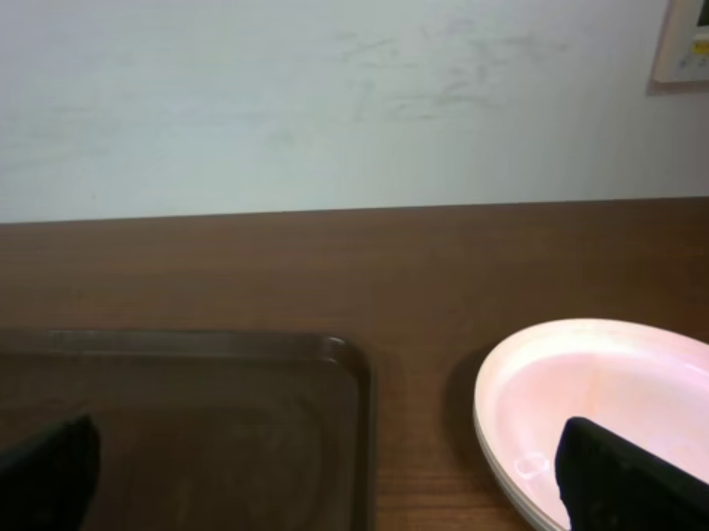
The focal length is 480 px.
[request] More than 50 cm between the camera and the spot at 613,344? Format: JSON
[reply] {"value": false}
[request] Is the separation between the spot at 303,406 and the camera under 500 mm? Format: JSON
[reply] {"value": true}
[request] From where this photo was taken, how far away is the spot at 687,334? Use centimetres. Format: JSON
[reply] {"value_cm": 39.5}
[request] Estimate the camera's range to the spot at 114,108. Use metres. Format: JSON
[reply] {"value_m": 0.563}
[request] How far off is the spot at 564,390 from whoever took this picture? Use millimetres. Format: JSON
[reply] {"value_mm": 333}
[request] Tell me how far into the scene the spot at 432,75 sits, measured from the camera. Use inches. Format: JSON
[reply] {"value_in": 21.9}
